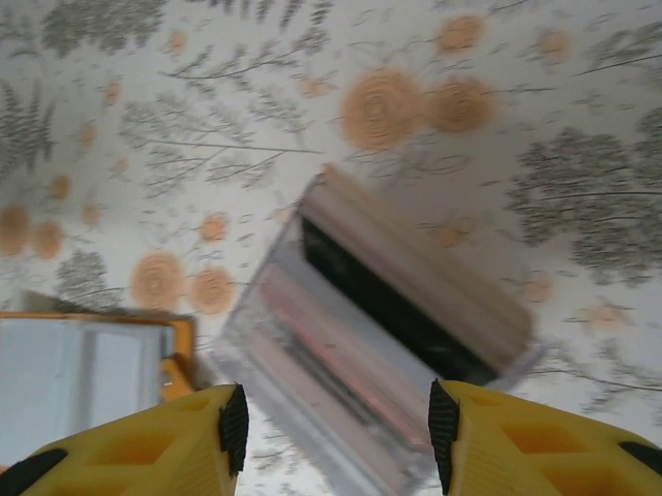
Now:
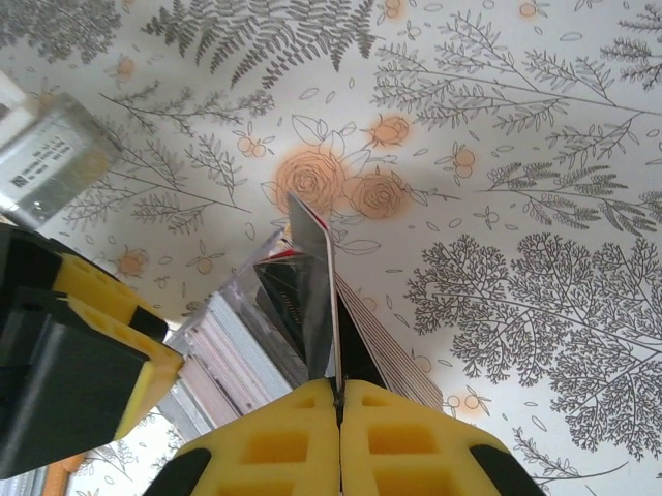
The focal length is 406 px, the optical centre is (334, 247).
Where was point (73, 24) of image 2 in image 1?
[124, 13]
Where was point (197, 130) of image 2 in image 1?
[255, 84]
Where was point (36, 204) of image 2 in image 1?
moved
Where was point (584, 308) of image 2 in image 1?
out of view
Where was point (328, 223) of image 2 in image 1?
[406, 147]
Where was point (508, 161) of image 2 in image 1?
[609, 32]
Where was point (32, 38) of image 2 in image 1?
[92, 37]
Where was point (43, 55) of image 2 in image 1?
[104, 49]
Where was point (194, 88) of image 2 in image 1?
[246, 43]
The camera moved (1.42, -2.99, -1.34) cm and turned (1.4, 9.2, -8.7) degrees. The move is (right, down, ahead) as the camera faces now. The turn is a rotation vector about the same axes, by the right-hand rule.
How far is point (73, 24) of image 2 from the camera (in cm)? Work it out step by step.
Match in image 1: (124, 13)
Lens distortion: small
Without the rotation = (124, 13) rotated by (-1.4, -9.2, 8.7) degrees = (80, -32)
Disparity in y = -32 - 24 = -56 px
Pixels from centre = -32 - 247 = -279 px
Depth = (focal length * move down - pixels from centre * move ahead) / disparity = (406 * (-2.99) - (-279) * (-1.34)) / (-56) = (-1213.94 - 373.86) / (-56) = -1587.8 / (-56) = 28.4 cm
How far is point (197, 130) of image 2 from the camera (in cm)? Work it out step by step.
Match in image 1: (255, 84)
Lens distortion: small
Without the rotation = (255, 84) rotated by (-1.4, -9.2, 8.7) degrees = (212, 74)
Disparity in y = 74 - 130 = -56 px
Pixels from centre = 74 - 247 = -173 px
Depth = (focal length * move down - pixels from centre * move ahead) / disparity = (406 * (-2.99) - (-173) * (-1.34)) / (-56) = (-1213.94 - 231.82) / (-56) = -1445.76 / (-56) = 25.8 cm
